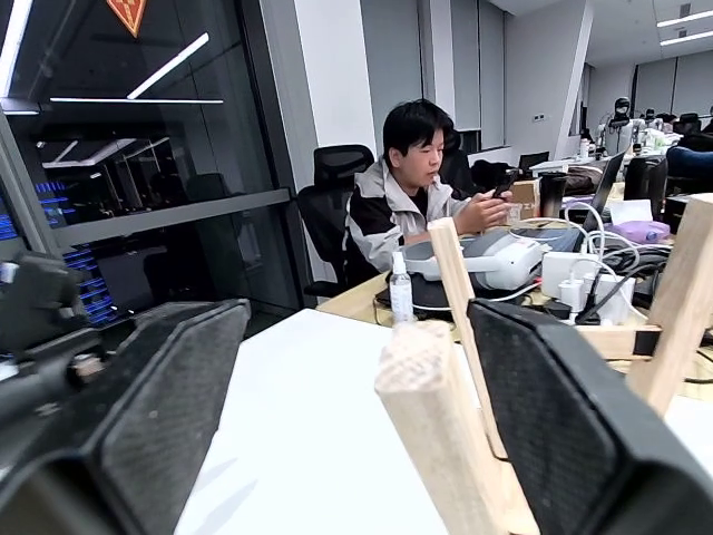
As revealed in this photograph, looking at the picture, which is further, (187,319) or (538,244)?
(538,244)

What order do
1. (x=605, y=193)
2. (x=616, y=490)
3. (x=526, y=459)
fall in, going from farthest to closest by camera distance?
(x=605, y=193) > (x=526, y=459) > (x=616, y=490)

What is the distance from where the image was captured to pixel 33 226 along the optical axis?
1.11m

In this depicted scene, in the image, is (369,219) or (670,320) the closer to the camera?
(670,320)

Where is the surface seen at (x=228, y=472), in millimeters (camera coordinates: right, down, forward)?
(-136, 198, 363)

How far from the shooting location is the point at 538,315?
0.07 m

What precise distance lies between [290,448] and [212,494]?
8.5 cm

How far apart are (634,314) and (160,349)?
69.8cm

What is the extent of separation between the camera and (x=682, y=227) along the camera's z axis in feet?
0.79

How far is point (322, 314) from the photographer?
71.9 cm

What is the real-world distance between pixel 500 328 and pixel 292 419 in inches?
15.57

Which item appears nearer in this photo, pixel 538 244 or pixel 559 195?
pixel 538 244

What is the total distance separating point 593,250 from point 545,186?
83.9cm

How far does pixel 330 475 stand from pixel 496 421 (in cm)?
30.6

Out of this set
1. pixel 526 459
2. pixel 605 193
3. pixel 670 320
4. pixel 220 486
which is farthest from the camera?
pixel 605 193

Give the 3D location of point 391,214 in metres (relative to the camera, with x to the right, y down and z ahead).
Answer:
(0.120, -0.244, 1.134)

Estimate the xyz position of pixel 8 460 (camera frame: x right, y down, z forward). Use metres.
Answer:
(-0.205, 0.102, 0.194)

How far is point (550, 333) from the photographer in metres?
0.07

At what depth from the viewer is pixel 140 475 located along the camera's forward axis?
0.187 ft

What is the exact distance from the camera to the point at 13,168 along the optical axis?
1052 mm

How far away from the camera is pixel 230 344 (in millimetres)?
88

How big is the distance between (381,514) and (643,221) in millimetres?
995

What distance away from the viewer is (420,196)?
1.25 m
